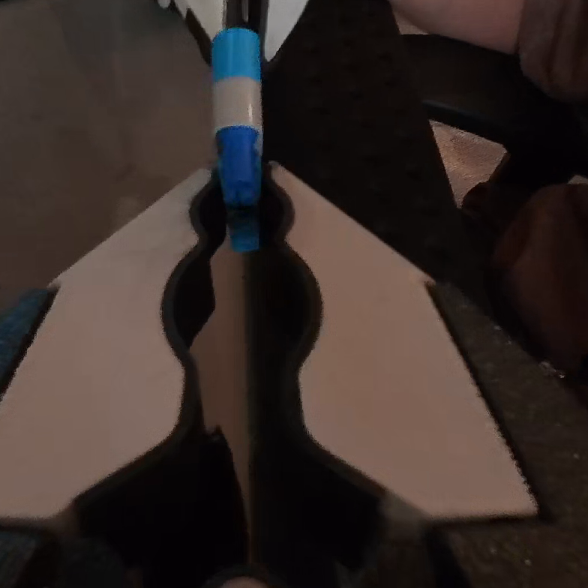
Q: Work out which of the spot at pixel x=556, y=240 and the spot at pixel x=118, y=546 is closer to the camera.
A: the spot at pixel x=118, y=546
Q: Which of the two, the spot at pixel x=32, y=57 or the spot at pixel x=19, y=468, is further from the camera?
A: the spot at pixel x=32, y=57
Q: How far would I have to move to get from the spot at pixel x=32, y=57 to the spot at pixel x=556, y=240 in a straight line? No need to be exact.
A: around 11 inches
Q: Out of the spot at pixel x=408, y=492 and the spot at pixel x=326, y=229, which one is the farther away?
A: the spot at pixel x=326, y=229
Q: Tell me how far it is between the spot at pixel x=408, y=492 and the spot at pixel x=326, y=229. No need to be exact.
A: around 2 inches
